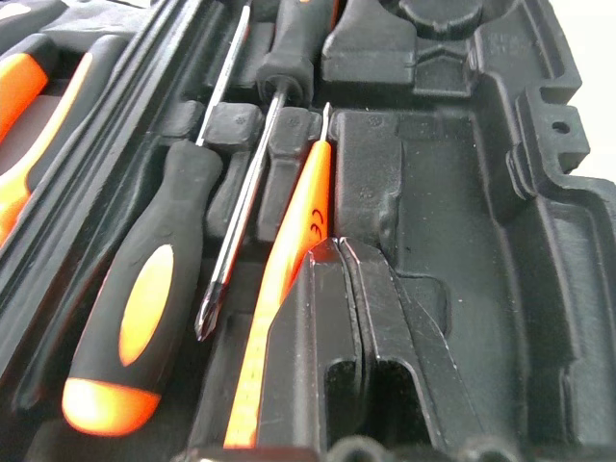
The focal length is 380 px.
**Question:** Which is closer: pixel column 316, row 209, pixel column 354, row 63?
**Answer:** pixel column 316, row 209

**Question:** what is distance of pixel column 283, row 170 to the camera
Measure in mm.
**Answer:** 119

**Question:** How far does the camera sit from pixel column 106, row 207? Measure in mm.
**Answer:** 113

**Question:** What's the z-distance of pixel column 530, row 19 from the camera? Measure in mm.
**Answer:** 143

**Question:** Is pixel column 119, row 422 less than 200 mm out from the lens? Reply YES or NO.
**Answer:** YES

**Question:** How far apart, point to point, are pixel column 119, row 422 and pixel column 530, row 19? Measure in mm.
**Answer:** 187

**Question:** dist pixel column 283, row 170 to pixel column 316, row 209? Measure in mm.
**Answer:** 20

**Question:** How far is pixel column 132, row 17 from me, looking through this camera? Measure in mm.
**Answer:** 168

